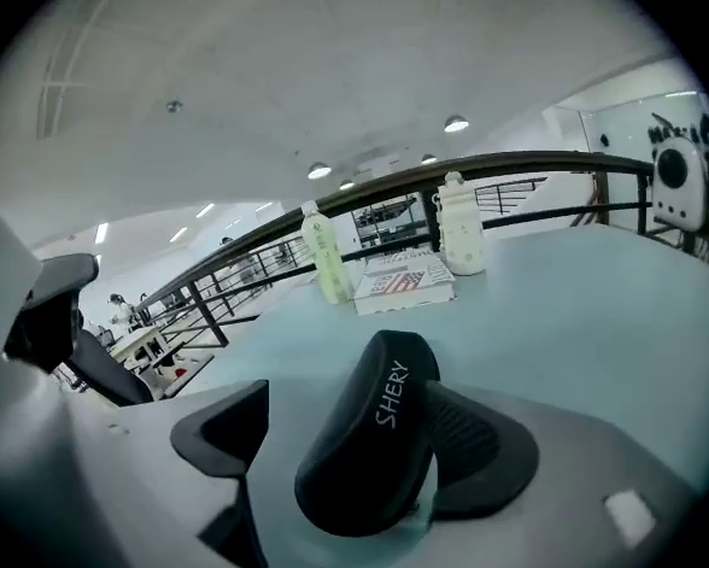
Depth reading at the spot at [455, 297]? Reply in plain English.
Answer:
Depth: 0.283 meters.
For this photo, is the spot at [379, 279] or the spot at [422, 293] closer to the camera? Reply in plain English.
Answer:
The spot at [422, 293], by the look of it.
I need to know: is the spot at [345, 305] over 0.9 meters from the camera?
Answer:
No.
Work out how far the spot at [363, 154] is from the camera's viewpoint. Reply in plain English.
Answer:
Maybe 5.522 meters.
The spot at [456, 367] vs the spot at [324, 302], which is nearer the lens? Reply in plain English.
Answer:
The spot at [456, 367], I think.
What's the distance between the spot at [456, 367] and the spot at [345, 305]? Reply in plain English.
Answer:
I get 0.249 meters.
